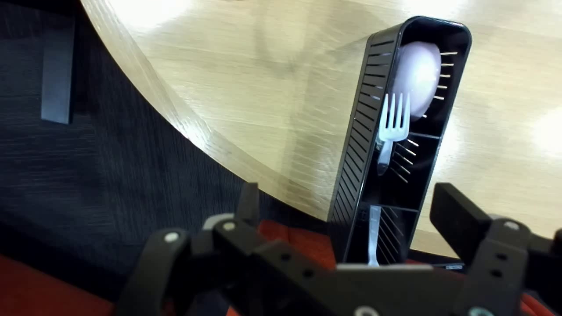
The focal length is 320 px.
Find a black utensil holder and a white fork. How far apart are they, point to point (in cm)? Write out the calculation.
Black utensil holder: at (395, 190), depth ~ 33.5 cm
White fork: at (393, 130), depth ~ 28.8 cm
Offset across the image ~ 6.1 cm
Depth offset = 33.5 - 28.8 = 4.7 cm
Total distance = sqrt(offset across the image**2 + depth offset**2) = sqrt(6.1**2 + 4.7**2) = 7.7 cm
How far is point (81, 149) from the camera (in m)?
0.925
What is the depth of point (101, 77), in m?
0.875
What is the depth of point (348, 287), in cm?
7.7
